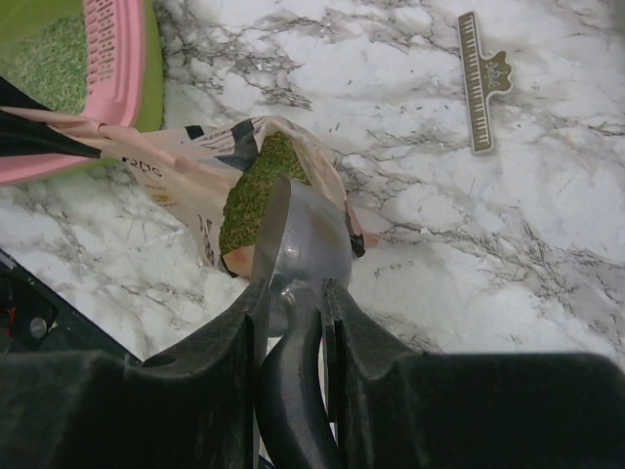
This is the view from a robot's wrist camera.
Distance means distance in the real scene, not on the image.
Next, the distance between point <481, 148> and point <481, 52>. Roughly 3.9 in
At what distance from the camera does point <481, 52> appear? Roughly 15.3 in
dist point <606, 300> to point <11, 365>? Roughly 17.2 in
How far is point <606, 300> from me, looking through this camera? Roughly 13.8 in
